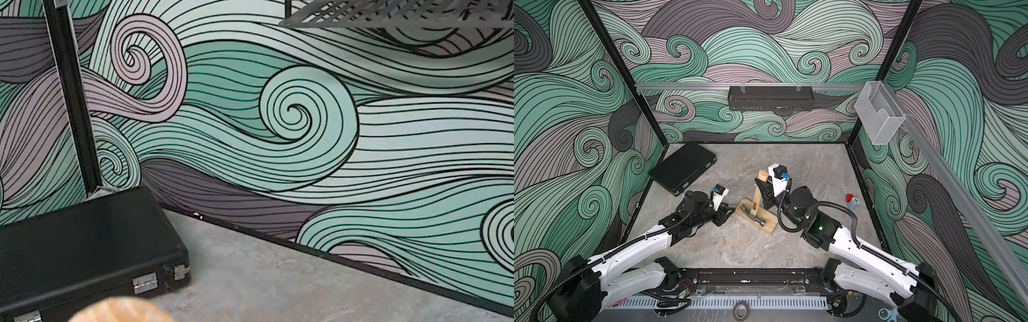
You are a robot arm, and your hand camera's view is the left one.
- Figure out whether pixel [63, 68] or pixel [331, 39] is nearer the camera.
- pixel [331, 39]
- Which lies at a shorter distance from the camera: pixel [126, 267] or pixel [260, 122]?
- pixel [126, 267]
- Of pixel [133, 108] and pixel [435, 72], which one is farther from the camera?
- pixel [133, 108]
